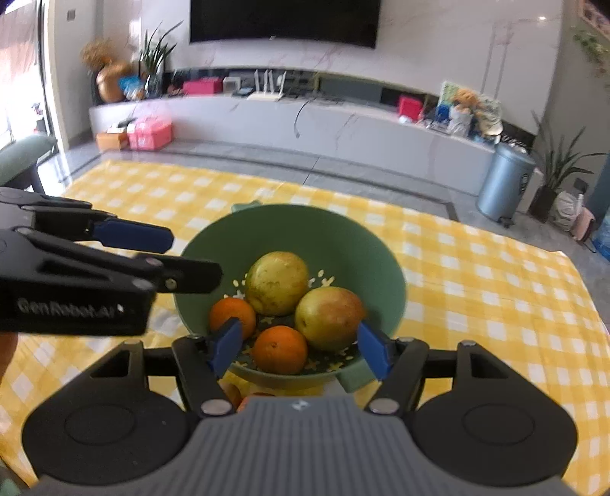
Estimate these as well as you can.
From the lens, the point at (193, 234) is about 38.8 cm away.
distance from the point at (201, 50) to the point at (406, 126) is roughly 150.1 cm
Measured from the camera, the point at (211, 212) is 42.9 cm away.
Between the point at (528, 264) and the point at (201, 50), the nearer to the camera turns out to be the point at (528, 264).
The camera is separated from the point at (526, 158) by 107.8 cm.
From the lens, the point at (406, 126) is about 138.5 cm away.
The point at (292, 189) is at a depth of 49.7 cm.
In the real scene, the point at (292, 189) and the point at (528, 264) are separated by 46.1 cm, point to point.
